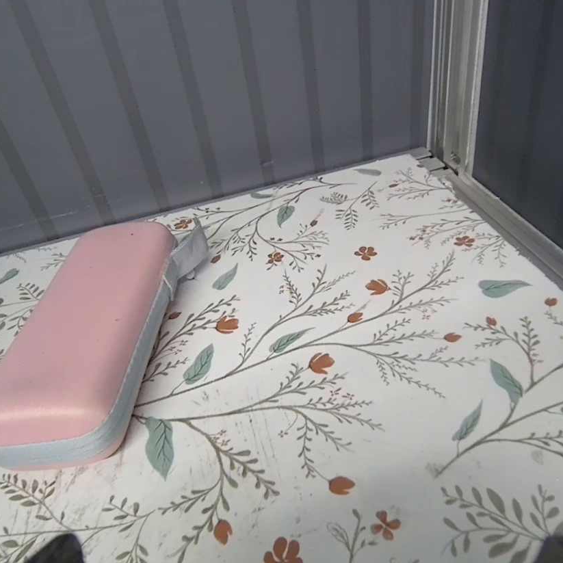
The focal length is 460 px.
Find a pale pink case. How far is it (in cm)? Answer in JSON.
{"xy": [55, 401], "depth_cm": 22.4}
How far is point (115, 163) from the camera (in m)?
0.431
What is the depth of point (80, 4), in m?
0.357
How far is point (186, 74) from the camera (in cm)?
40.6
